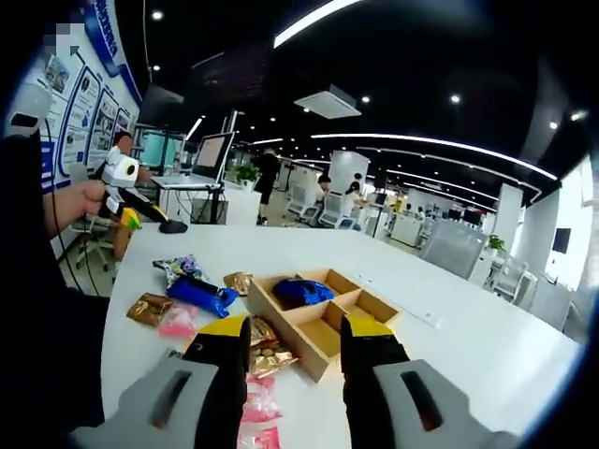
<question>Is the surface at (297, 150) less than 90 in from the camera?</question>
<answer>No</answer>
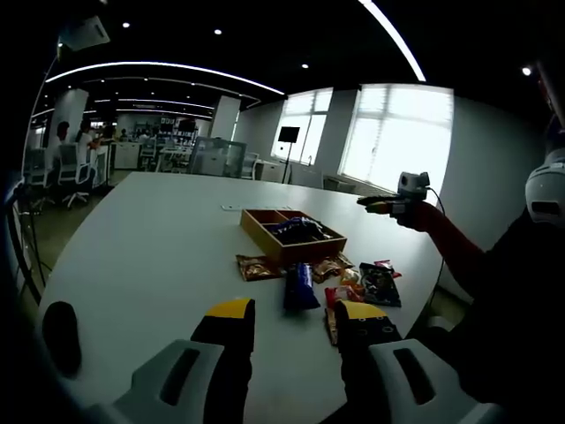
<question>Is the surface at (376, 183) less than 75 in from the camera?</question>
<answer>No</answer>
